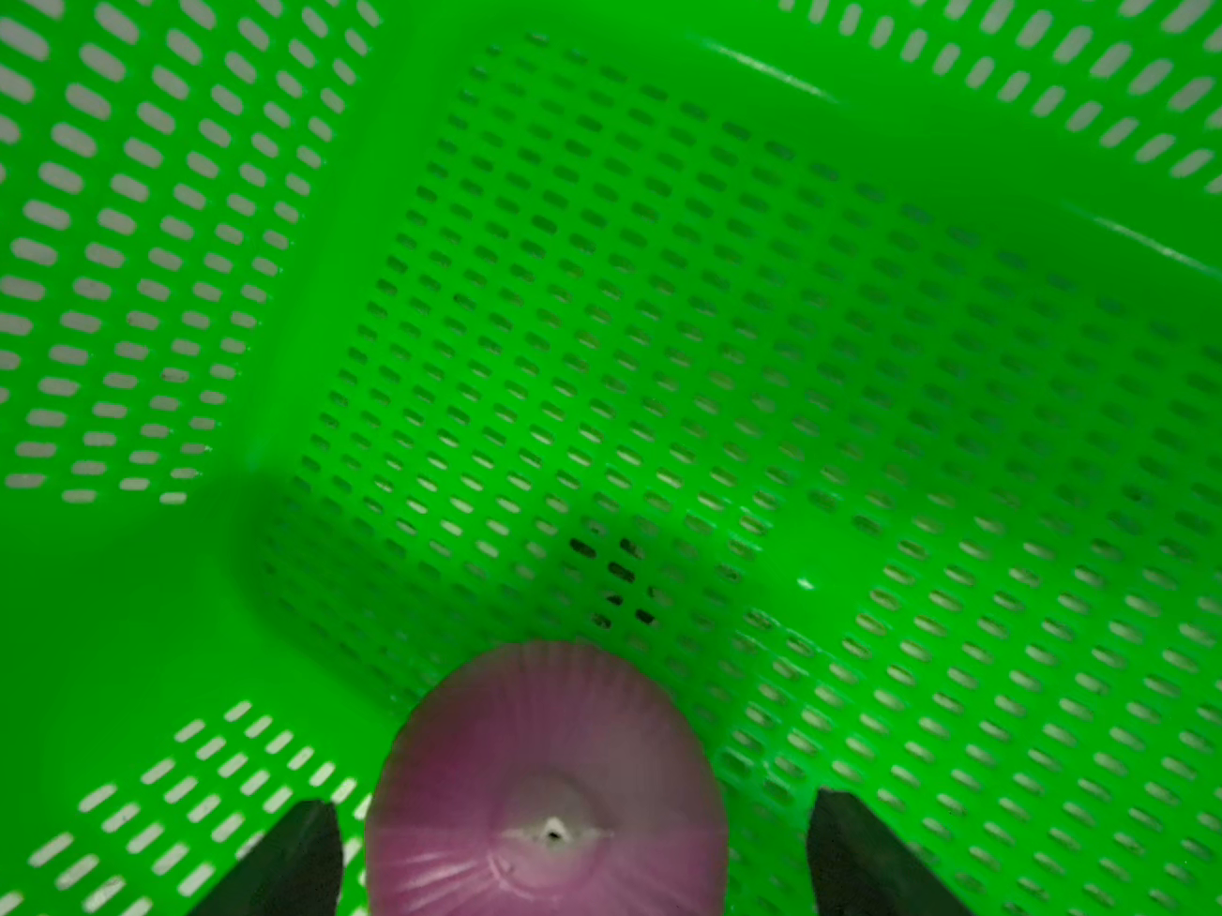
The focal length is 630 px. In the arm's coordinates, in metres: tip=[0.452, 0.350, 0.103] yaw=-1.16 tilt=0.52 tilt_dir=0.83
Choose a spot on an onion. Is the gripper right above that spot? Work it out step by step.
Onion: at (548, 849)
Going straight down, the gripper lands at: (598, 738)
Error right in the image ≈ -0.007 m
Error up in the image ≈ -0.013 m
Image right, in the arm's axes = (cos(yaw), sin(yaw)) = (cos(-1.16), sin(-1.16)) = (0.399, -0.917)
Image up, in the arm's axes = (-sin(yaw), cos(yaw)) = (0.917, 0.399)
Move = error right × image right + error up × image up = -0.007 × (0.399, -0.917) + (-0.013) × (0.917, 0.399) = (-0.015, 0.001) m
Goal = tip + move = (0.452, 0.350) + (-0.015, 0.001) = (0.437, 0.351) m
Distance to move = √((-0.015)² + 0.001²) = 0.015 m
Lined up (within 0.02 m)? 0.015 < 0.02, so yes
